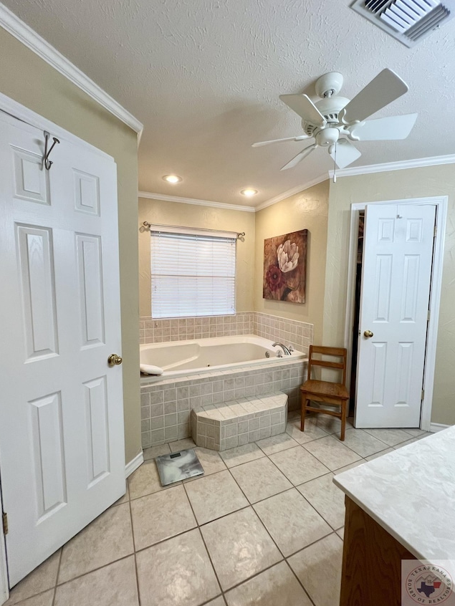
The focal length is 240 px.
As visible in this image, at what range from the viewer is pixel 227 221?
3.54 metres

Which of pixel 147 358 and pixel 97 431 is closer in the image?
pixel 97 431

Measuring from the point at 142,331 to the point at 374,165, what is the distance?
3.11m

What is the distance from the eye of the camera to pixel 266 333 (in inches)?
140

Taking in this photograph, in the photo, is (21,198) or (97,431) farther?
(97,431)

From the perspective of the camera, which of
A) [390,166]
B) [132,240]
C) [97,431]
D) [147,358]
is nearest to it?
[97,431]

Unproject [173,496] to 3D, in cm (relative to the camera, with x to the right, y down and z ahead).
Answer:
(-35, 126, 158)

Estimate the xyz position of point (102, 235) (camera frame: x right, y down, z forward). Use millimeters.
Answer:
(-701, -378, 1369)

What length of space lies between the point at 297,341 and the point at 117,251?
2241 millimetres

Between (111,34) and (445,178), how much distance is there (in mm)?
2657

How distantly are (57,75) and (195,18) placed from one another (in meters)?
0.75

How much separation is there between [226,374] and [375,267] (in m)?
1.71

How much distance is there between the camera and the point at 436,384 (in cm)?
229

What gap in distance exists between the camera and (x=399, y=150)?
2034 mm

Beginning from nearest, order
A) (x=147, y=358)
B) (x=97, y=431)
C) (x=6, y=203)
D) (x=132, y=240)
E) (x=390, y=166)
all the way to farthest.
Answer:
1. (x=6, y=203)
2. (x=97, y=431)
3. (x=132, y=240)
4. (x=390, y=166)
5. (x=147, y=358)

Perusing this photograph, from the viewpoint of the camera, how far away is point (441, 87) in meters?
1.37

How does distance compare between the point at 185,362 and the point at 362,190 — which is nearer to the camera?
the point at 362,190

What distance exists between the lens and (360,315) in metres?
2.35

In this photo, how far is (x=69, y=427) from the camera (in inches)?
49.9

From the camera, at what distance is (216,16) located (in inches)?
39.9

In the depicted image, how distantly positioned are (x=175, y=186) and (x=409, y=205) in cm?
237

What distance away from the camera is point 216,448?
203 centimetres

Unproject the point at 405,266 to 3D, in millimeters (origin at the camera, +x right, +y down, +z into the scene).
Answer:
(1639, -331, 2256)
